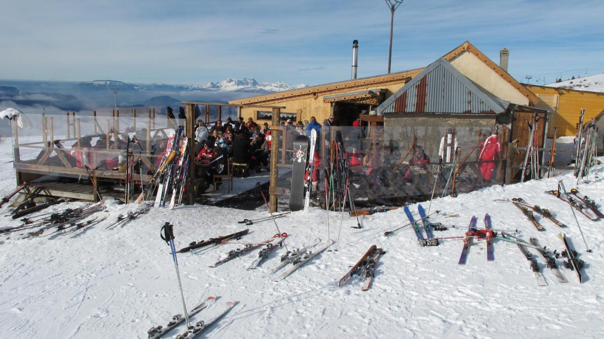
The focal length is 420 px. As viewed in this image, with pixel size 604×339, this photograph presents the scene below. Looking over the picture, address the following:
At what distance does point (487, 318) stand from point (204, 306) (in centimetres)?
320

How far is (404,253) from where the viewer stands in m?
6.22

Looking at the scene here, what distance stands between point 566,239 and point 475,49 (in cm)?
1101

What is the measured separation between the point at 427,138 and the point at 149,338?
7242 millimetres

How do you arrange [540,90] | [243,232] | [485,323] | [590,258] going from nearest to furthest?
[485,323], [590,258], [243,232], [540,90]

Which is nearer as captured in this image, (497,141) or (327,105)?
(497,141)

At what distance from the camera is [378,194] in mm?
8891

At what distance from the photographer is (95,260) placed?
666 cm

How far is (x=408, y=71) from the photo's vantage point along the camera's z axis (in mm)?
15250

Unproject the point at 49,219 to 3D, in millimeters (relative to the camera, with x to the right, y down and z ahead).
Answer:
(-5321, 1046, 8812)

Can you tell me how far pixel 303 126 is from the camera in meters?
13.6

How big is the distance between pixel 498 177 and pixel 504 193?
113 centimetres

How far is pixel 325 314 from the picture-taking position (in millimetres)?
4738

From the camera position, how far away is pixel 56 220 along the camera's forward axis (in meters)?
8.52

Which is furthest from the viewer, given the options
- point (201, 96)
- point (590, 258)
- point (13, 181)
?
point (201, 96)

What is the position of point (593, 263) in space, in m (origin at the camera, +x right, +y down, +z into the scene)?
(3.98, 1.28, 5.70)

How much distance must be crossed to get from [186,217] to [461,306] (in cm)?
542

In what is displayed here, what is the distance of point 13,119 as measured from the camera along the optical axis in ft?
37.2

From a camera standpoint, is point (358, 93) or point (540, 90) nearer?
point (358, 93)

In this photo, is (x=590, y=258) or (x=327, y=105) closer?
(x=590, y=258)

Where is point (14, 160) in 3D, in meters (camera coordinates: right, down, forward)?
(-7.66, -0.24, 11.13)

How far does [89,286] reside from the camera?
5.75 m

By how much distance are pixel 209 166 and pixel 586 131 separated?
30.0ft
